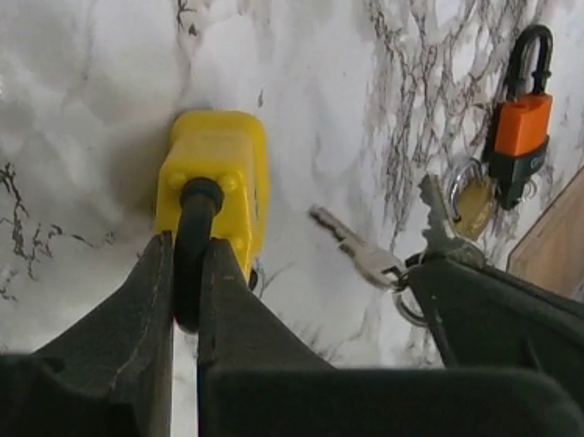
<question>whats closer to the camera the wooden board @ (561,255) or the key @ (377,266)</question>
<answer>the key</answer>
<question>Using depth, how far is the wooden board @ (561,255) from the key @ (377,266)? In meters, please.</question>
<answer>0.407m</answer>
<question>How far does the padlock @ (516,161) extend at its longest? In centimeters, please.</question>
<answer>11.2cm</answer>
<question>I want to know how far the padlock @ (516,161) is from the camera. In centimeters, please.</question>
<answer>34.2cm</answer>
